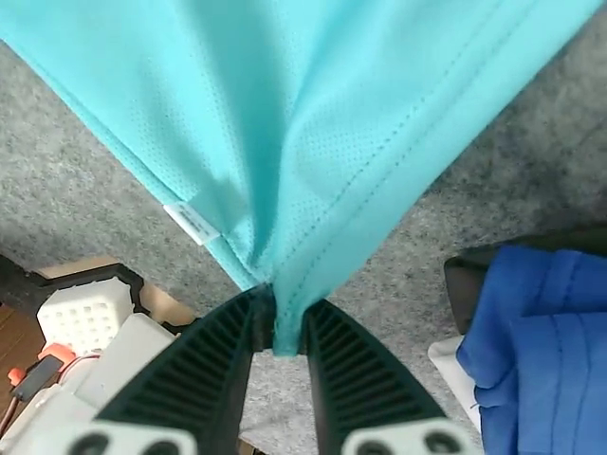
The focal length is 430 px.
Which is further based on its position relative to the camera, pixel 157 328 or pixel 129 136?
pixel 157 328

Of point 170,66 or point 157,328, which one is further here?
point 157,328

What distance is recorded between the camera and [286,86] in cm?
14.2

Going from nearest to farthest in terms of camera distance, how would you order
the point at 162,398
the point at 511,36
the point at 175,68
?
the point at 162,398 → the point at 511,36 → the point at 175,68

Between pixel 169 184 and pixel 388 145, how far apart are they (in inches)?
3.15

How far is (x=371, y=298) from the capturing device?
207mm

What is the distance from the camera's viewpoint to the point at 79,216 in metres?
0.21

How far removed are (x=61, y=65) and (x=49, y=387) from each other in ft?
0.64

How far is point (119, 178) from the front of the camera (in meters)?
0.20

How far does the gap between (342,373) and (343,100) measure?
81mm

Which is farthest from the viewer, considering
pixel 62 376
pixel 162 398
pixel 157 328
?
pixel 62 376

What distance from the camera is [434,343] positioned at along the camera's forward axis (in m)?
0.21

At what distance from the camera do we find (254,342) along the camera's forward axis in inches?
4.59

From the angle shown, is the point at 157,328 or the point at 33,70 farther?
the point at 157,328

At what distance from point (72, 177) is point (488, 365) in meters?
0.19

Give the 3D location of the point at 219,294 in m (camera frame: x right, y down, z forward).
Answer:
(-0.049, 0.035, 0.226)

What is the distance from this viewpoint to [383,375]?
93mm

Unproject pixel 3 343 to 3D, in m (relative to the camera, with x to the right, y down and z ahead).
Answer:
(-0.195, 0.073, 0.269)

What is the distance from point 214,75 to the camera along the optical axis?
14.1cm

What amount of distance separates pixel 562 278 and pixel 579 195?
0.149 ft

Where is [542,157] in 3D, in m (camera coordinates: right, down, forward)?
(0.082, -0.025, 0.153)

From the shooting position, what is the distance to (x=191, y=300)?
233mm
